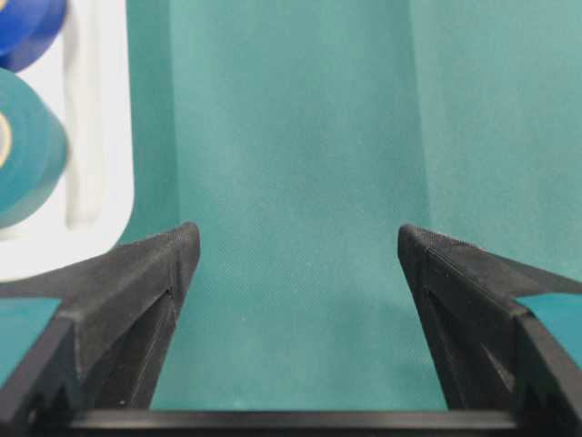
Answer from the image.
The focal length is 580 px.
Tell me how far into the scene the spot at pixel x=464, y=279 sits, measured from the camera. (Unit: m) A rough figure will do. It's roughly 0.12 metres from the lens.
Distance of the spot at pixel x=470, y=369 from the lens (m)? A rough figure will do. Maybe 0.13 metres.
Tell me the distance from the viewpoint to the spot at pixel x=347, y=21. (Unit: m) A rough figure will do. Depth: 0.28 metres.
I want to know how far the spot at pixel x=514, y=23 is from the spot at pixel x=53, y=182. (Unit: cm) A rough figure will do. About 23 centimetres, straight-line.
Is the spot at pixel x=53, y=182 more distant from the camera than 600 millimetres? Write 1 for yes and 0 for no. 0
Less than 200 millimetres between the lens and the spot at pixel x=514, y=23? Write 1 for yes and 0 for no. 0
